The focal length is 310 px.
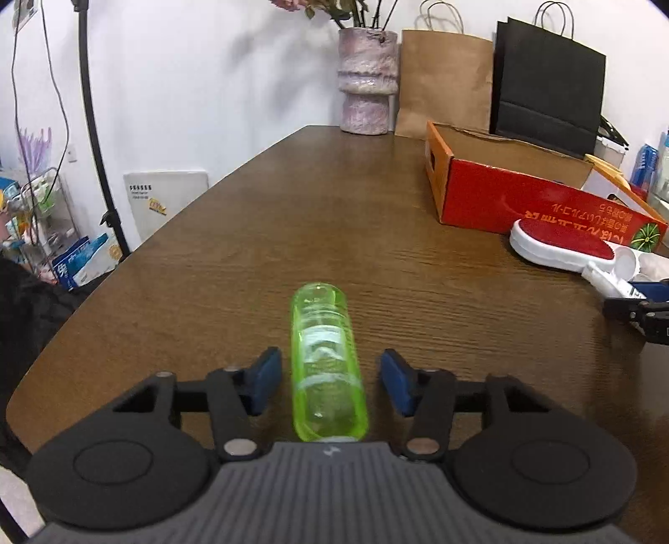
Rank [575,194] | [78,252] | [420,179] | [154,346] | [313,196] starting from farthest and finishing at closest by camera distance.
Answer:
[78,252], [420,179], [313,196], [575,194], [154,346]

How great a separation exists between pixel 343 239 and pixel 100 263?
128.0cm

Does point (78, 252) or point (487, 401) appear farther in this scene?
point (78, 252)

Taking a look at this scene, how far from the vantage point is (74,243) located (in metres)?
1.208

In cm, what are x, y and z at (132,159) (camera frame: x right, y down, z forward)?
(-73.8, -44.0, 91.2)

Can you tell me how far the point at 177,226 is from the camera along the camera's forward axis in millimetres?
294

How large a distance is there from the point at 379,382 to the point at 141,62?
111.8 centimetres

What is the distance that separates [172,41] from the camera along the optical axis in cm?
63.1

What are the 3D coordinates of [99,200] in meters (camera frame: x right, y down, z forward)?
(-1.045, -0.352, 1.072)

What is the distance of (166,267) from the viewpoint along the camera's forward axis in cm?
24.0

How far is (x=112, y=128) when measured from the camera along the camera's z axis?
0.842 meters

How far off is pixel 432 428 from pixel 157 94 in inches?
42.95

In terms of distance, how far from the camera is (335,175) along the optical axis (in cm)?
40.1

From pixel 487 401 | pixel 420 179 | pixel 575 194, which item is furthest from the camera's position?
pixel 420 179

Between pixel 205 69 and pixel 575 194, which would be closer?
pixel 575 194

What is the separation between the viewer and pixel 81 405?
0.432 ft

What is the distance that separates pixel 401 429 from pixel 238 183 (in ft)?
1.149

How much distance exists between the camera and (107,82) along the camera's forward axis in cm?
72.5

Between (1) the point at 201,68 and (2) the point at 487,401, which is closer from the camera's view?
(2) the point at 487,401

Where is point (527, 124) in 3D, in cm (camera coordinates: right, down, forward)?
(40.7, -32.4, 50.2)

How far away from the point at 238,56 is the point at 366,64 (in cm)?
38.6

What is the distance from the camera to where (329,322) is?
14.3cm

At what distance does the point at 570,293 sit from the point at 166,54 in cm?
108.8
